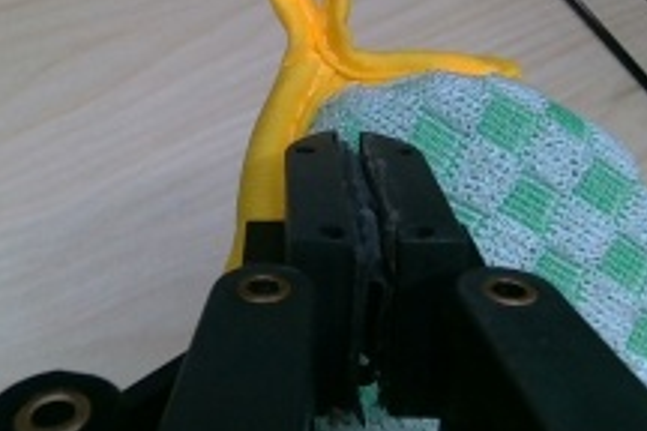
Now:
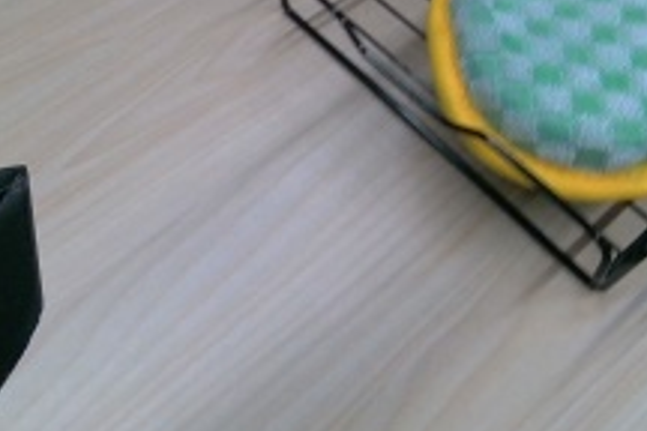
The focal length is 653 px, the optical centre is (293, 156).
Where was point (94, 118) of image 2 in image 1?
out of view
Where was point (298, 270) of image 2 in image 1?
[438, 33]
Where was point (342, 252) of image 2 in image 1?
[475, 31]
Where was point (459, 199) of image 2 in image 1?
[568, 23]
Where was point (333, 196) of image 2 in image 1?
out of view
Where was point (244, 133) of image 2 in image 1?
out of view
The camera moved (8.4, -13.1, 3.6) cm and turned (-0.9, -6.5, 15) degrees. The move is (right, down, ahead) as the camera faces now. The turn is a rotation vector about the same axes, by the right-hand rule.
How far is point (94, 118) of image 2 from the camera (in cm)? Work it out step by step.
Same point in image 1: out of view, so can't triangulate
Depth ≈ 30.9 cm
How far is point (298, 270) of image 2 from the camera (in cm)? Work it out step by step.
Same point in image 1: (438, 33)
Lens distortion: small
With the camera's turn undone = (438, 33) rotated by (0.9, 6.5, -15) degrees = (478, -26)
Shift in y = -26 - 270 = -296 px
Pixels from centre = -26 - 156 = -182 px
Depth = (focal length × move down - pixels from centre × move ahead) / shift = (653 × (-13.1) - (-182) × 3.6) / (-296) = (-8554.3 - (-655.2)) / (-296) = -7899.1 / (-296) = 26.7 cm
